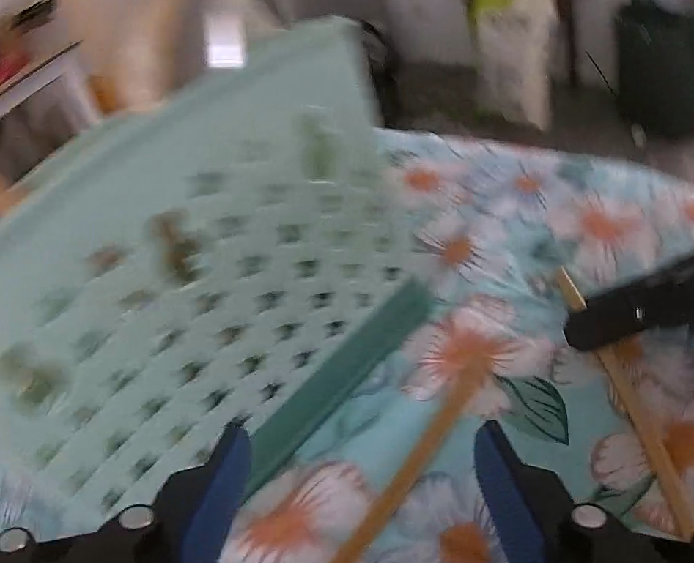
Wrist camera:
> Which object, the surface at <522, 56> or the surface at <308, 115>, has more distance to the camera?
The farther one is the surface at <522, 56>.
> Range to the surface at <94, 391> (centimeters)? Round it.
12 centimetres.
> What depth would a depth sensor at the camera report for the surface at <583, 238> (centimeters)? Round it.
Depth: 22 centimetres.
> How far from the camera would you say the surface at <374, 53> is (centimeters)? Round it.
Depth: 156 centimetres.
> how far away is the surface at <522, 56> from the surface at <164, 496>
Measure in centimeters. Round it.
Roughly 152 centimetres in a straight line.
> Depth of the surface at <164, 496> from the viewer (centimeters)? Round it.
That's 8 centimetres.
